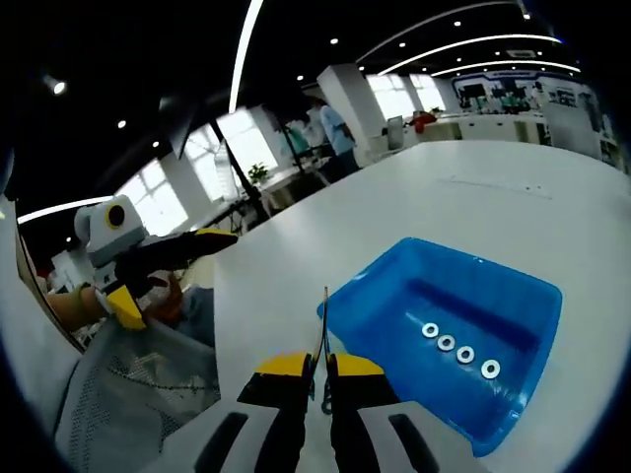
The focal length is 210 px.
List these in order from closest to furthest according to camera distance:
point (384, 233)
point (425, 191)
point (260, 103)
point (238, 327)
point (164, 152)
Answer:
point (238, 327)
point (384, 233)
point (425, 191)
point (164, 152)
point (260, 103)

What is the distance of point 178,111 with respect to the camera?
569 mm

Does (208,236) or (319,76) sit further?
(319,76)

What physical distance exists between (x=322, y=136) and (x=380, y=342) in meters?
2.38

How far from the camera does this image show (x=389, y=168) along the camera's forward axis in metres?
0.68

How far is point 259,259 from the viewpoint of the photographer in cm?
45.8

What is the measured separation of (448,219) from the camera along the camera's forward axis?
28.2 centimetres

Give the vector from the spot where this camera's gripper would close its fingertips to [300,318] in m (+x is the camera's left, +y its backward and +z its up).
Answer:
(0.026, -0.120, -0.020)

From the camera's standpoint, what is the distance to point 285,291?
0.31 m

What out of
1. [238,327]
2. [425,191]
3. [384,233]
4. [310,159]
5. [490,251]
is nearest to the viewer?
[490,251]

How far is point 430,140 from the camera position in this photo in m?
2.20

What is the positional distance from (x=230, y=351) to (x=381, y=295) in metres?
0.20

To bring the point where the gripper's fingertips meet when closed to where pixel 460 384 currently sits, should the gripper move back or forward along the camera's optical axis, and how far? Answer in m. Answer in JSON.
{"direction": "back", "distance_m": 0.024}

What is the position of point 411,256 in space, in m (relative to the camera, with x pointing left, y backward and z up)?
(-0.094, -0.195, -0.005)

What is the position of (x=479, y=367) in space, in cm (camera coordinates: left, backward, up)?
(-12.2, -10.3, -8.7)

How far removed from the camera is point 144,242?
0.18 meters

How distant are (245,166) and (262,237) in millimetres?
3782

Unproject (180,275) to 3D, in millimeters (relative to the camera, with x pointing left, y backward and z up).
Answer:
(2600, -3318, -443)

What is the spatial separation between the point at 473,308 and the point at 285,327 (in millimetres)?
209

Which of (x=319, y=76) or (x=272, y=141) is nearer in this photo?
(x=319, y=76)

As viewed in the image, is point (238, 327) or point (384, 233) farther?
point (384, 233)

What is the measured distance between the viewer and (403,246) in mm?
196

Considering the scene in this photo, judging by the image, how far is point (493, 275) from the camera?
0.12m

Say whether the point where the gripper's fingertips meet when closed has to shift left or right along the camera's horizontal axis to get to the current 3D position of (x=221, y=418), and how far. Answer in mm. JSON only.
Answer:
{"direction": "left", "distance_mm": 35}

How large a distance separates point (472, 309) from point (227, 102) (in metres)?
4.50

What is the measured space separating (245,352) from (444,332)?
22.4 centimetres

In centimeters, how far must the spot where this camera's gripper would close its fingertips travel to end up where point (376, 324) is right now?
8.2
